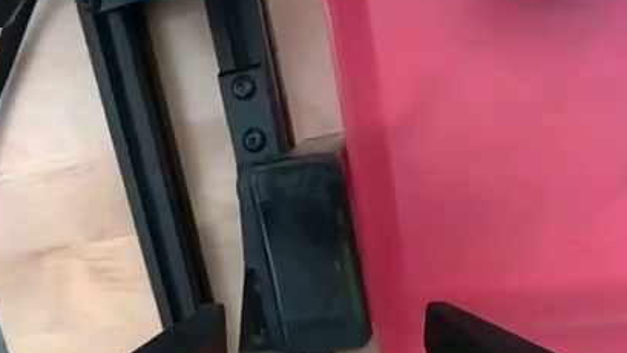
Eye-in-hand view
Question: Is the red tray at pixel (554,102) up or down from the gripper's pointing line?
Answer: up

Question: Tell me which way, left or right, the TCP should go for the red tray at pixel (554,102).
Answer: right

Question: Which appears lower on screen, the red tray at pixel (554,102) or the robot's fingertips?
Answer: the robot's fingertips

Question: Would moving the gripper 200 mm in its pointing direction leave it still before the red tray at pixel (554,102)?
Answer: no

